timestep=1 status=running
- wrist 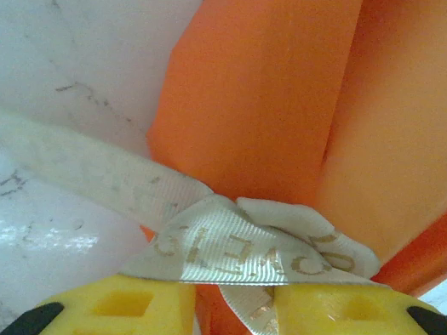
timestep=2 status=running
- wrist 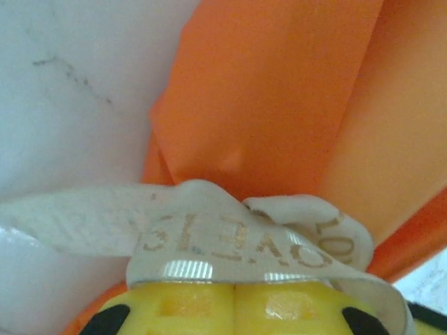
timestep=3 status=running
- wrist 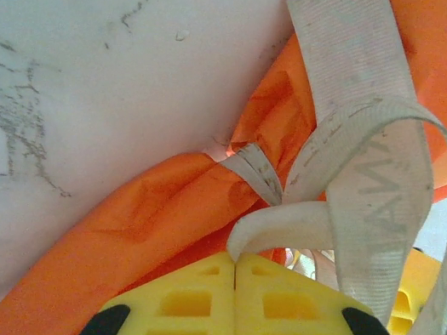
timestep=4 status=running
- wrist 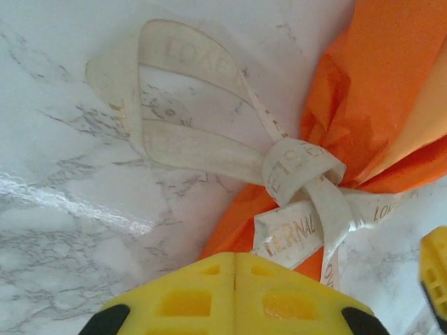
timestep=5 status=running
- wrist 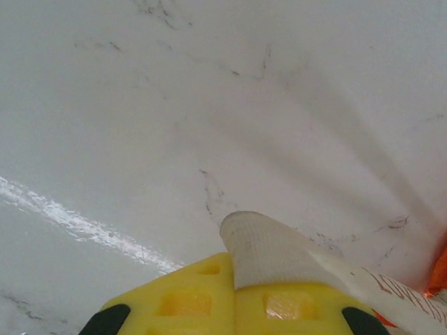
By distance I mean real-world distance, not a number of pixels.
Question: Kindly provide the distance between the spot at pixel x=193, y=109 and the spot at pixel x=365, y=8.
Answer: Estimated: 7.3 centimeters.

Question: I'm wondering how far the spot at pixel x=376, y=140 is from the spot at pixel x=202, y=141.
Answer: My estimate is 8.0 centimeters.

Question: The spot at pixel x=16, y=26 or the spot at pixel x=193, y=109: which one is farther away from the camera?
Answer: The spot at pixel x=193, y=109 is further.

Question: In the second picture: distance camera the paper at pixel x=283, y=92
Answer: Somewhere near 7.8 centimeters.

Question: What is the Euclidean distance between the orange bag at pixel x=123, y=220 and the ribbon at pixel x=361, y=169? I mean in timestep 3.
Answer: Around 7.0 centimeters.

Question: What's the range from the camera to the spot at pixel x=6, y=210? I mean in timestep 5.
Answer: Roughly 11.0 centimeters from the viewpoint.

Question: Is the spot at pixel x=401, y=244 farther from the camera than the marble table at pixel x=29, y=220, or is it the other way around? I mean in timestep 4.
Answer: That would be the spot at pixel x=401, y=244.

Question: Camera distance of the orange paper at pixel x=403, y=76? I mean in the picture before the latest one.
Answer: Estimated at 16.8 centimeters.

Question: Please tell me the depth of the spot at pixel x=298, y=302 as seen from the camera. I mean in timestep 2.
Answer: About 6.8 centimeters from the camera.

